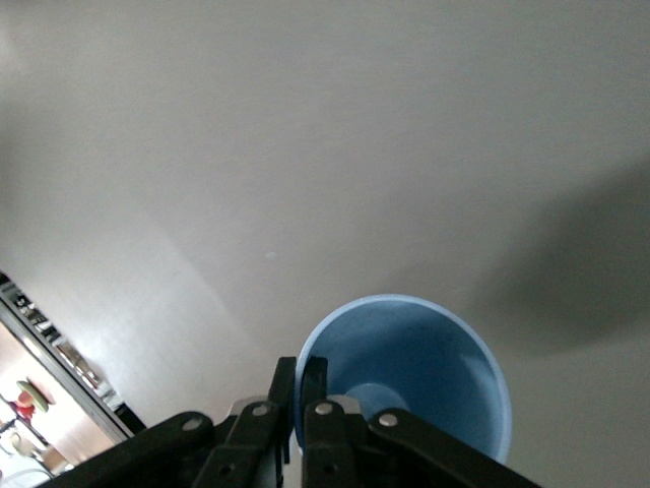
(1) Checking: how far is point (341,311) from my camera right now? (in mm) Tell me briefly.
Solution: Point (341,311) has a depth from the camera of 160 millimetres.
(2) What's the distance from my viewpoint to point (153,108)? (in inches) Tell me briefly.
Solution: In this image, the depth of point (153,108) is roughly 14 inches.
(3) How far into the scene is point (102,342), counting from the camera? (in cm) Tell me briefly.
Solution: Point (102,342) appears at a camera distance of 85 centimetres.
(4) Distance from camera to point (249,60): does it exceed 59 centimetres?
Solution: No.
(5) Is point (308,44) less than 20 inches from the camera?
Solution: Yes.
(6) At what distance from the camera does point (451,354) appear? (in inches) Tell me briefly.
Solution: From where the picture was taken, point (451,354) is about 6 inches away.
